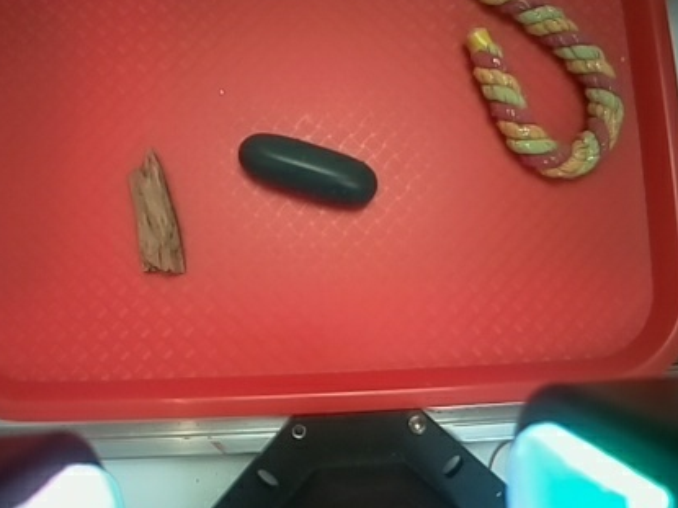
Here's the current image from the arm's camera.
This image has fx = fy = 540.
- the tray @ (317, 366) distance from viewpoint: 27 cm
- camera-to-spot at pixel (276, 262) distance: 28 cm
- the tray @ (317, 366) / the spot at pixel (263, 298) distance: 4 cm
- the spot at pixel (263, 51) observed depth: 29 cm
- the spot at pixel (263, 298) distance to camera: 28 cm
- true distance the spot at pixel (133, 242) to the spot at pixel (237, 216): 6 cm
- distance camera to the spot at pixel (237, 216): 28 cm
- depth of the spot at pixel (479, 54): 28 cm
